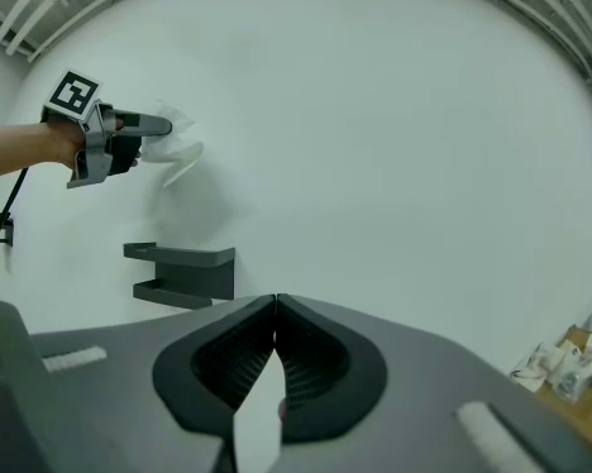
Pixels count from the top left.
Operator: For this image, determine the depth of the point at 200,271.
Robot: 365 mm.
Operator: I need to know which is nearer the camera, the point at 376,132 or the point at 109,149.
Robot: The point at 109,149.
Operator: What is the distance between the point at 376,132 and the point at 113,137, measured point to point?
Robot: 482 mm.
Operator: Camera-to-point at 195,55 range?
Robot: 330 mm.
Operator: I'm trying to tell which is farther from the camera, the point at 249,42 or the point at 113,137.
Robot: The point at 249,42.
Operator: How far is the point at 266,224 from where the picture was taken?
Robot: 354 mm.
Operator: Please compute the straight-line distance between the point at 195,55 and the point at 109,149.
Robot: 381 mm.
